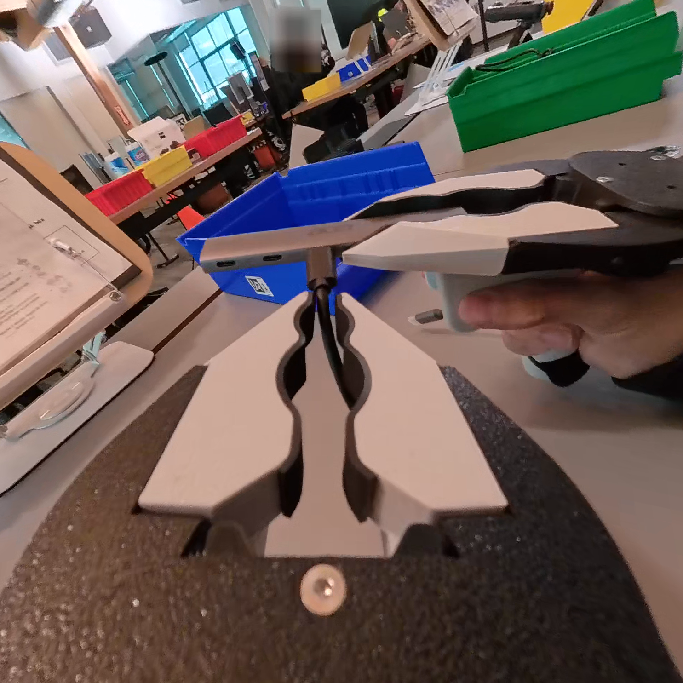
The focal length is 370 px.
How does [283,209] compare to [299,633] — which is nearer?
[299,633]

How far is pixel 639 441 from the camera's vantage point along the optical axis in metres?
0.204

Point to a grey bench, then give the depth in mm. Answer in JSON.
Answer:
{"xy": [601, 491], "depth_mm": 192}

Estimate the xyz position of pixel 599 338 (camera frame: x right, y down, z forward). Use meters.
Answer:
(0.121, -0.002, 0.182)

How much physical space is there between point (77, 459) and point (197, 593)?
43.0 cm

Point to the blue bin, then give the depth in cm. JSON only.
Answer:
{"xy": [315, 200], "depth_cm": 58.4}

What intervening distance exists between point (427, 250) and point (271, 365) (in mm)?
84

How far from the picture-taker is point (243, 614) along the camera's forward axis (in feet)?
0.156

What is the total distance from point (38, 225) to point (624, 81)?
768 millimetres

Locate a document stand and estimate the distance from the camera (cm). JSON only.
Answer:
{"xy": [4, 276], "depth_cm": 36.3}

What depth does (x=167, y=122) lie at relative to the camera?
7.259ft

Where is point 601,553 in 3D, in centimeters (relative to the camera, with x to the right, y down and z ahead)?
(4.0, 3.3, 6.1)

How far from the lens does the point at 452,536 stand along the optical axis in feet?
0.203

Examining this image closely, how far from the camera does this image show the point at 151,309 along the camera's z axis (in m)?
0.639

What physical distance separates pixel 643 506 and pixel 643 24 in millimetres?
601

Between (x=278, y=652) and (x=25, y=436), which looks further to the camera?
(x=25, y=436)

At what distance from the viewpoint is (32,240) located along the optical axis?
1.274 ft

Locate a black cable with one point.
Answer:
(327, 338)

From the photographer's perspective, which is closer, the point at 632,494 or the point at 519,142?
the point at 632,494

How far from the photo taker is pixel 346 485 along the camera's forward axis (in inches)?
3.13

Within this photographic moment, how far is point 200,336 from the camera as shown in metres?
0.489
